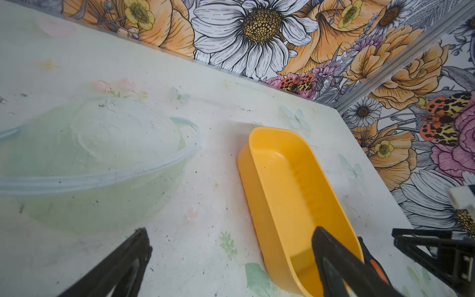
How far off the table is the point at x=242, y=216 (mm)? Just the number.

0

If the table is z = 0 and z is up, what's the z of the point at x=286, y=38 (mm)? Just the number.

131

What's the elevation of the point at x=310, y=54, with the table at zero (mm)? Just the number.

123

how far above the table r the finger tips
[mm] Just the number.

154

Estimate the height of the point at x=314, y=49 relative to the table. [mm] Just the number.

141

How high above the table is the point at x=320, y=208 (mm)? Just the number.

24

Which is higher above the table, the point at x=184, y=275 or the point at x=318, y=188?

point at x=318, y=188

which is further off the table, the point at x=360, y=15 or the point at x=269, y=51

point at x=360, y=15

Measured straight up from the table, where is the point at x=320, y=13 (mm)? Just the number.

212

